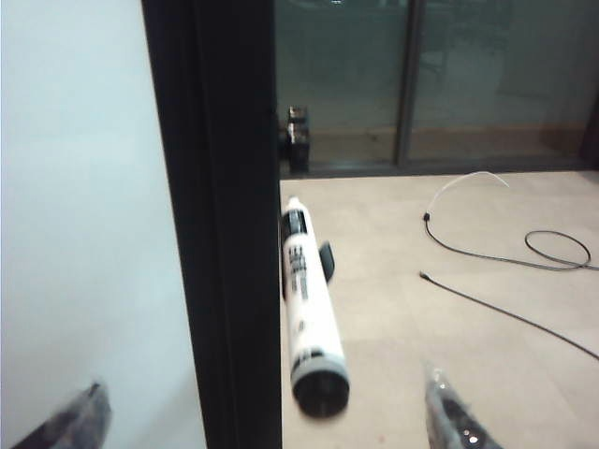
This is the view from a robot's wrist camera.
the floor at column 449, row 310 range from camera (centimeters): 144.3
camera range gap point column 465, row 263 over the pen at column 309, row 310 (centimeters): 156.2
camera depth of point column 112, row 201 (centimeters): 14.7
